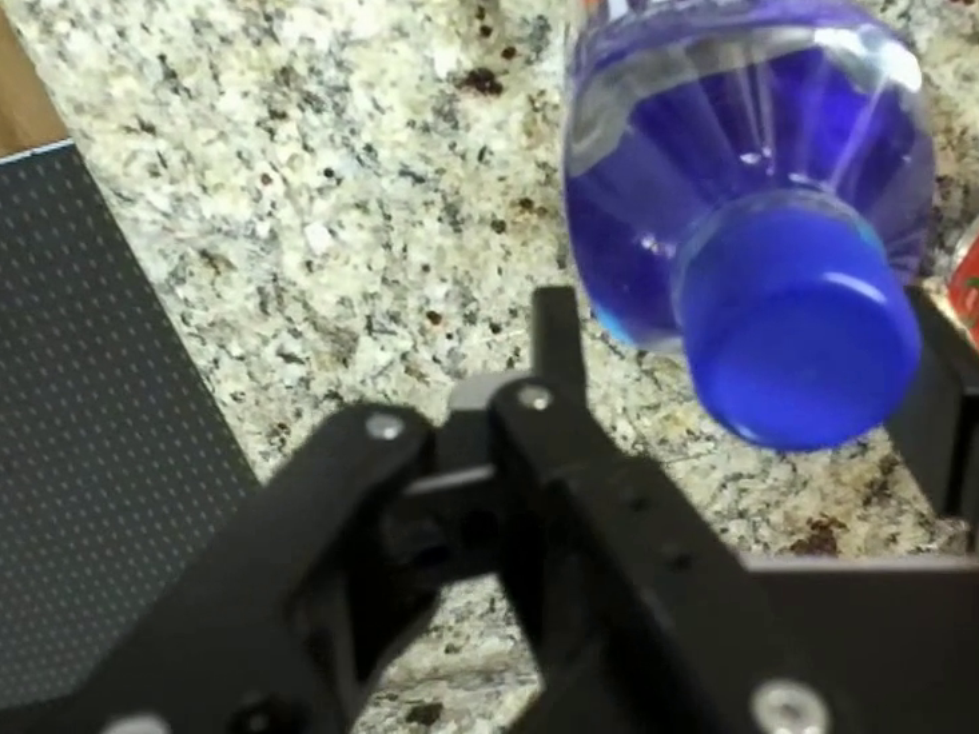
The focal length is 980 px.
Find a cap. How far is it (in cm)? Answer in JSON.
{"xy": [794, 304], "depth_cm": 12.0}
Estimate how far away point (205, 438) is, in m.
1.44
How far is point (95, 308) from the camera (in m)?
1.35
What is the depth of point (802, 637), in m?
0.07
